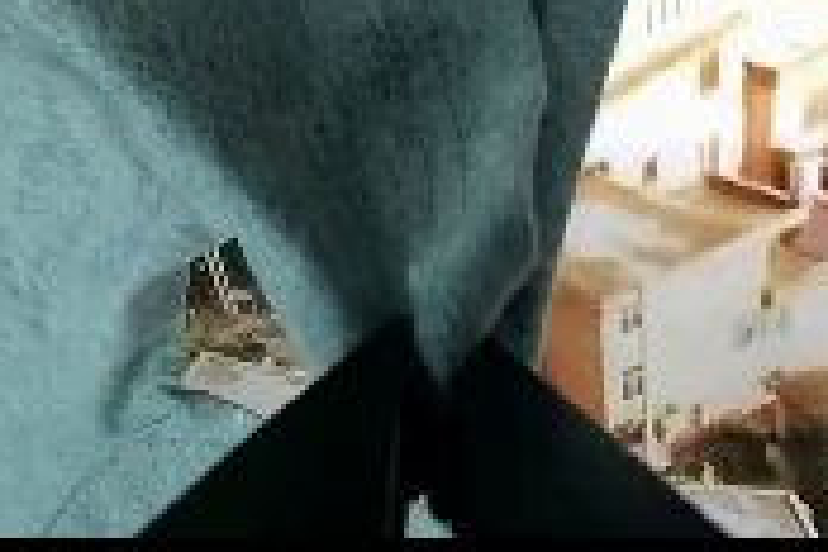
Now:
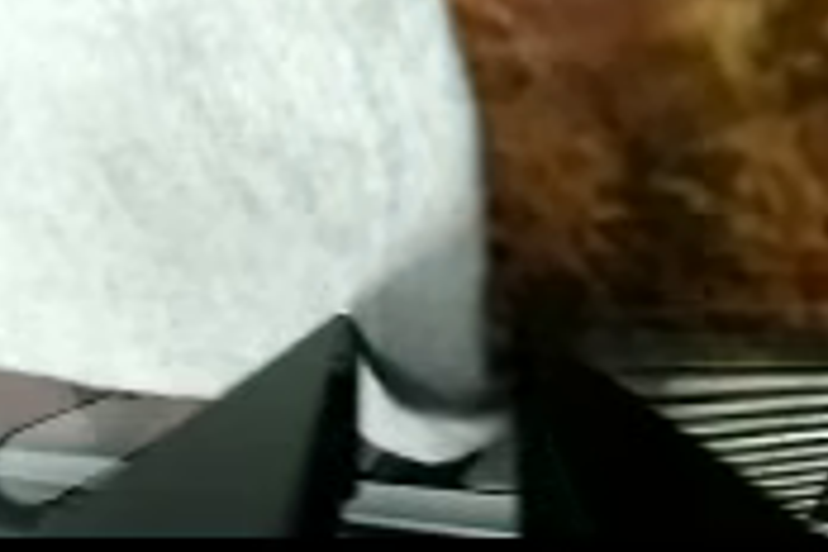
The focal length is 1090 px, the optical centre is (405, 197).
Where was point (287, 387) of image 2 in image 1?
on the gripper
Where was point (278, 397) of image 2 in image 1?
on the gripper
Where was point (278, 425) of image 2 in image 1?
on the gripper
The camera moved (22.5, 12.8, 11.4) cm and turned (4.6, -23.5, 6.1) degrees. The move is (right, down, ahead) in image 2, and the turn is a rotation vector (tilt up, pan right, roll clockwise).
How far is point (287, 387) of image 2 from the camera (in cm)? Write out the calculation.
In image 1: it moves with the camera, so can't triangulate
Depth by eye ≈ 15.9 cm
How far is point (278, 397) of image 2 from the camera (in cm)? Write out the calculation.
In image 1: it moves with the camera, so can't triangulate
Depth by eye ≈ 15.6 cm
